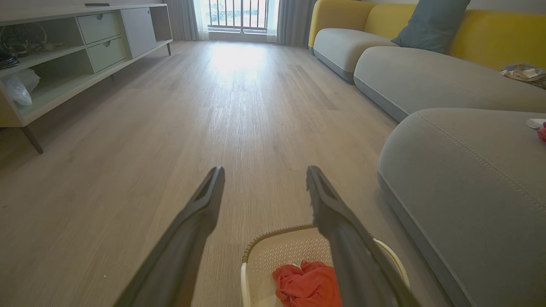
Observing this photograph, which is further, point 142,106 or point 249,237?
point 142,106

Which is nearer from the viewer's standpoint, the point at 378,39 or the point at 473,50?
the point at 473,50

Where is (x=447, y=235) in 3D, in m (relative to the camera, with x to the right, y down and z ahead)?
(0.390, 0.195, 0.447)

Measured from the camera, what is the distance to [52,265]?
0.498 metres

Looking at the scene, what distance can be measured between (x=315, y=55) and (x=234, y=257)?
252.2 centimetres

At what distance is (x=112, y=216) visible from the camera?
24.73 inches

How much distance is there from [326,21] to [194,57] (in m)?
1.603

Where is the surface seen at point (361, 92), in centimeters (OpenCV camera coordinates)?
(71.1, -43.1, 164.1)

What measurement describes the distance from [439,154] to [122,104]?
60.45 inches

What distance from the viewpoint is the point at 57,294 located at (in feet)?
1.467

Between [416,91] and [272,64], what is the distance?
1.482 m

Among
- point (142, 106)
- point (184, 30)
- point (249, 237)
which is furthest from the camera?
point (184, 30)

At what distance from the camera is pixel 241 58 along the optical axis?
229.8 cm

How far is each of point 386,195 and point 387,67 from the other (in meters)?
0.943

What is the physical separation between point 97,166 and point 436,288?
1.179 m

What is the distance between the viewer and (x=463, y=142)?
0.452 m

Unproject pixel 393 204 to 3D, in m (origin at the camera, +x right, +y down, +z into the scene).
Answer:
(0.383, 0.182, 0.653)

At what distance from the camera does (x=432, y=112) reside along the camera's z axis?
22.09 inches

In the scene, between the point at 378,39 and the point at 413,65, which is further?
the point at 378,39

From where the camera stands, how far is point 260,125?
1.126m

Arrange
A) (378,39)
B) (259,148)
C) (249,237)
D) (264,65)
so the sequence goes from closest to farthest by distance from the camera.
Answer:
1. (249,237)
2. (259,148)
3. (378,39)
4. (264,65)

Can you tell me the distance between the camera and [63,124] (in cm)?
102.6

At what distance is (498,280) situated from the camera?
0.339m
